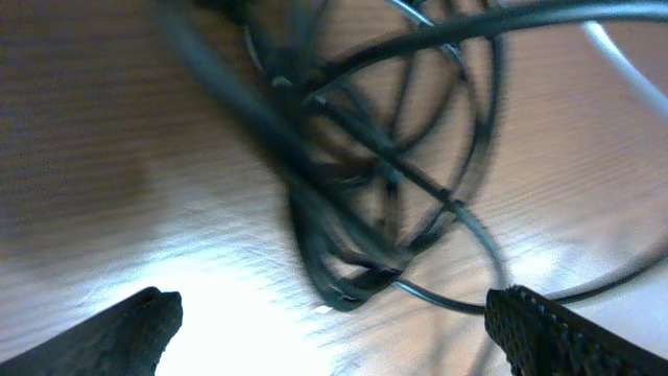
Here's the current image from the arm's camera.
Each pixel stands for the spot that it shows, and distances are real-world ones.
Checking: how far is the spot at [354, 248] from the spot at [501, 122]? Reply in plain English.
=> It's about 12.1cm.
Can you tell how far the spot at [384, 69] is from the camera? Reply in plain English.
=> About 16.6cm from the camera.
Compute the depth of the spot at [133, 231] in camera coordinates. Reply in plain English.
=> About 12.6cm from the camera.
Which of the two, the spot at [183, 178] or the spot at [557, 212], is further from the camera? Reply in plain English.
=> The spot at [557, 212] is the farther one.
